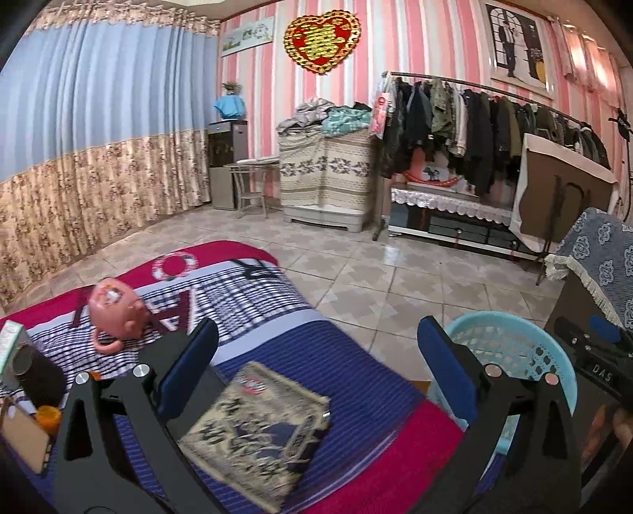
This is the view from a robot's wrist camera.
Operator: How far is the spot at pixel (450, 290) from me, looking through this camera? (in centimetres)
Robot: I'd estimate 123.6 cm.
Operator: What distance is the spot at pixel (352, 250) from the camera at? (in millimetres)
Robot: About 1709 mm.
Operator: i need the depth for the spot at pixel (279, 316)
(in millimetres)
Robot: Looks like 304 mm.
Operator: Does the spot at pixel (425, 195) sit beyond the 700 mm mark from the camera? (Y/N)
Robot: Y
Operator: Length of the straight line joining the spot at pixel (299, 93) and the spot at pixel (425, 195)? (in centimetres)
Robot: Close to 161.2 cm.
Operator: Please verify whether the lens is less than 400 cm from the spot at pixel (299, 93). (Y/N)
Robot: Y
